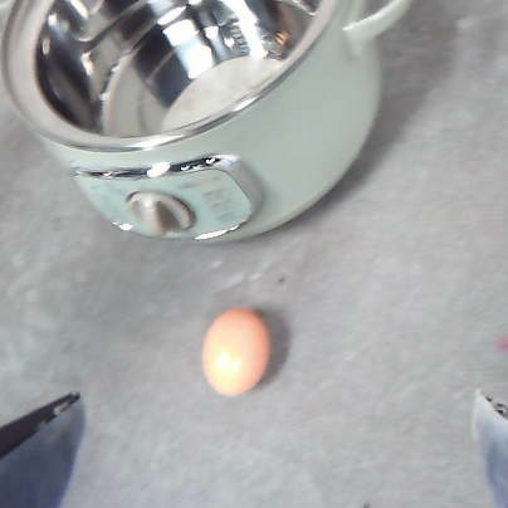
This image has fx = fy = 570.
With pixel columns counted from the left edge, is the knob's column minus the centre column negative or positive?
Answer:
negative
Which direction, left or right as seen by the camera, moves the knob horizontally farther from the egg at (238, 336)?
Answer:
left
